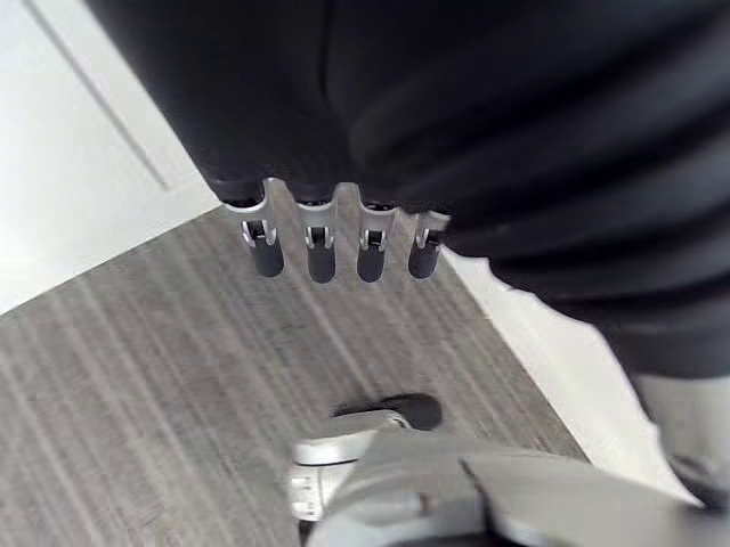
How much farther from the viewer is pixel (x=500, y=264) than pixel (x=399, y=168)? Report lengths in centimeters. Say it as you would aloud.
Answer:
Two centimetres.
Depth of pixel (x=489, y=55) from the viewer? Report lengths in centimeters. Say it as you would aloud.
Answer:
Five centimetres.
how far apart pixel (x=218, y=292) and pixel (x=494, y=291)
Report lengths in centimeters. Say it as you would aloud.
Answer:
Forty-seven centimetres.
Find the distance between pixel (x=153, y=403) and the camera. Report lengths in centimeters. Say it as you would aloud.
Answer:
Fifty-five centimetres.
